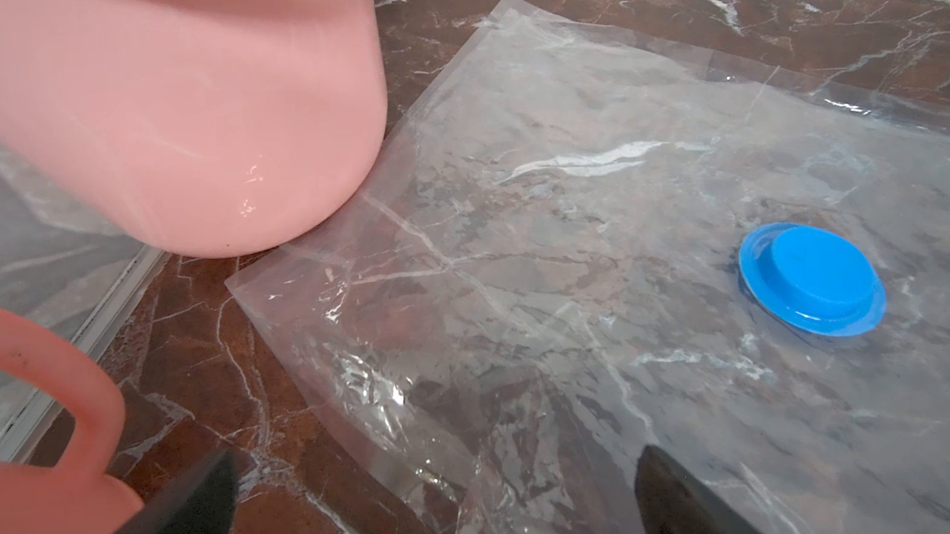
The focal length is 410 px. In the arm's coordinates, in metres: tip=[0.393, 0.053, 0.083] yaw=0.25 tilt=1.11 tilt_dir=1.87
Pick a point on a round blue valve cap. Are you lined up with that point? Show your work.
Round blue valve cap: pixel (808, 275)
Going straight down, the gripper lands at: (454, 502)
Error right in the picture ≈ 0.149 m
Error up in the picture ≈ 0.070 m
Picture right, in the arm's axes = (cos(yaw), sin(yaw)) = (cos(0.25), sin(0.25)) = (0.969, 0.247)
Picture up, in the arm's axes = (-sin(yaw), cos(yaw)) = (-0.247, 0.969)
Move = error right × picture right + error up × picture up = 0.149 × (0.969, 0.247) + 0.070 × (-0.247, 0.969) = (0.127, 0.105) m
Goal = tip + move = (0.393, 0.053) + (0.127, 0.105) = (0.520, 0.158) m
Distance to move = √(0.127² + 0.105²) = 0.165 m
Lined up (within 0.02 m)? 0.165 ≥ 0.02, so no
